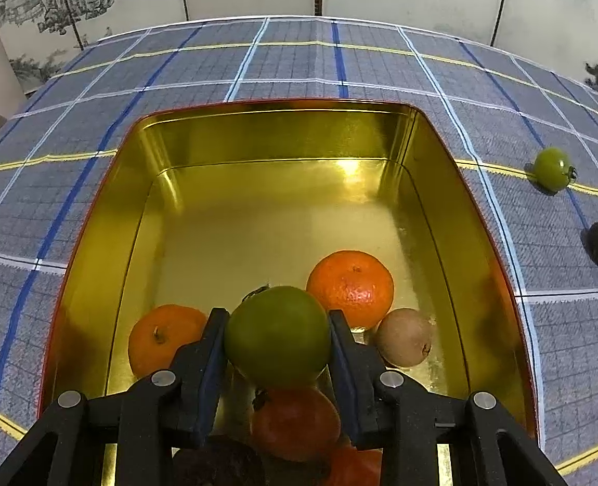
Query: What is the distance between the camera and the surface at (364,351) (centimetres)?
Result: 9.1 centimetres or so.
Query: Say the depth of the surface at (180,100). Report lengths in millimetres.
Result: Its depth is about 266 millimetres.
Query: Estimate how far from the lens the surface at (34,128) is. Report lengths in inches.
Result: 10.3 inches from the camera.
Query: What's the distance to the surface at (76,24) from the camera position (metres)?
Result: 0.790 metres, roughly.
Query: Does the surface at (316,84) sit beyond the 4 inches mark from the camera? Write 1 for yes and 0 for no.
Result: 1
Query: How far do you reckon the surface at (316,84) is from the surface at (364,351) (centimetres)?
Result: About 26.1 centimetres apart.
